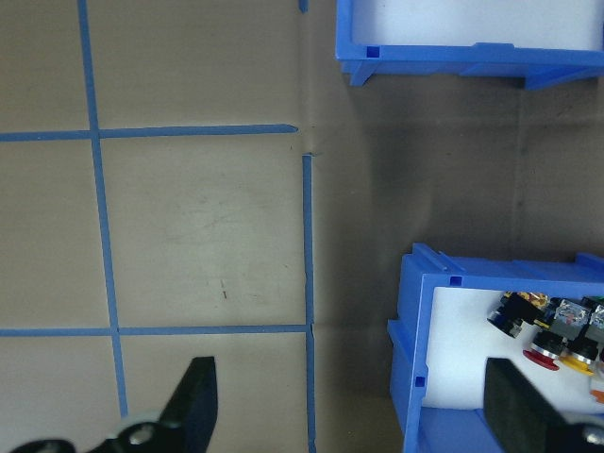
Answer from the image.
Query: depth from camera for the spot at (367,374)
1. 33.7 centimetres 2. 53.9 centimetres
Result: 2.
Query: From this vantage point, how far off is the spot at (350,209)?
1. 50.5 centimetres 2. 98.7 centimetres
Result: 1.
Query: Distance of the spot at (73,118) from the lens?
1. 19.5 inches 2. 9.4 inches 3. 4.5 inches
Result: 1.
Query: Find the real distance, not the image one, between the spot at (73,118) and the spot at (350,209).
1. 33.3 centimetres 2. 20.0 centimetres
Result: 1.
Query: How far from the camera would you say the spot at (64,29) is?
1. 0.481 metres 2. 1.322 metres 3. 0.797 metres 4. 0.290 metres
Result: 1.
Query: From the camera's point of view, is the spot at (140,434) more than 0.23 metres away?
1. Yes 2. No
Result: 2.
